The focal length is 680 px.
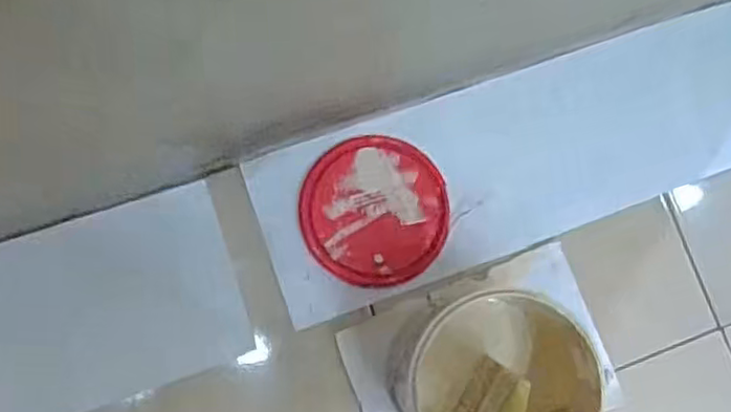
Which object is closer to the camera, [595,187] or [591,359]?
[591,359]

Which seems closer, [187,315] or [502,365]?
[502,365]

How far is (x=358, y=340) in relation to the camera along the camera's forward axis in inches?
30.70

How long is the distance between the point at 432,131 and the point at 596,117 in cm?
20.2

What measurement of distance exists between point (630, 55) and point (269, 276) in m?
0.508

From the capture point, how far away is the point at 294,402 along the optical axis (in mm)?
767

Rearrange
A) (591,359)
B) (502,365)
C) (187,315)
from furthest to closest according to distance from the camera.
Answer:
(187,315) → (502,365) → (591,359)

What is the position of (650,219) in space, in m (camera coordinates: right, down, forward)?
(0.364, 0.017, 0.866)

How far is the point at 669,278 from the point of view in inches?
33.90

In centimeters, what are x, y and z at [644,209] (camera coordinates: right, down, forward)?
(35.5, 0.4, 86.5)

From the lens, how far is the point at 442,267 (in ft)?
2.619

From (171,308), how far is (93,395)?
0.125m

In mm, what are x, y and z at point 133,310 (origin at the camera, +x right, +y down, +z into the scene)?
(-264, 119, 780)

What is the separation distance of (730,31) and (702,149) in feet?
0.485

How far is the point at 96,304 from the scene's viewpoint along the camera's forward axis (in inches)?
30.64

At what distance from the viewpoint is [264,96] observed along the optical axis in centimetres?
83.8

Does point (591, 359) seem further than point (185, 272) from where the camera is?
No

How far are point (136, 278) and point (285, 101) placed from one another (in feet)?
0.903

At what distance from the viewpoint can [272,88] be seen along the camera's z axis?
2.754 feet

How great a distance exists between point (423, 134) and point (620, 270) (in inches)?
12.65

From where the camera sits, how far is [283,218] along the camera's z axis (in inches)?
30.95

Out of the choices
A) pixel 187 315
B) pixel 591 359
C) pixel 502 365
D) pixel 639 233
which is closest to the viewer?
pixel 591 359

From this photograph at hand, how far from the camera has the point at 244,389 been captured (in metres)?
0.768
